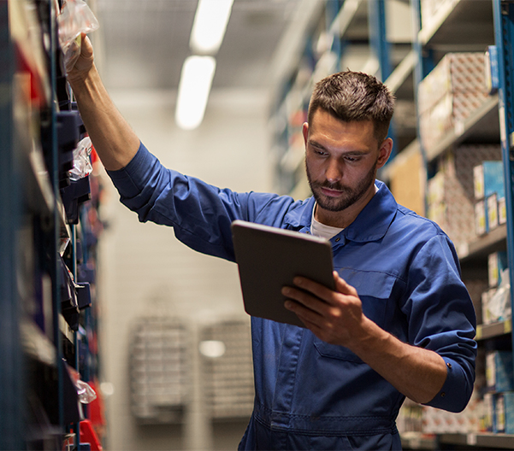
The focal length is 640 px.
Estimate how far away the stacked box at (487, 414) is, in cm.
314.8
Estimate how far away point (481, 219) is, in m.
3.191
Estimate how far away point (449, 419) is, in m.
3.469
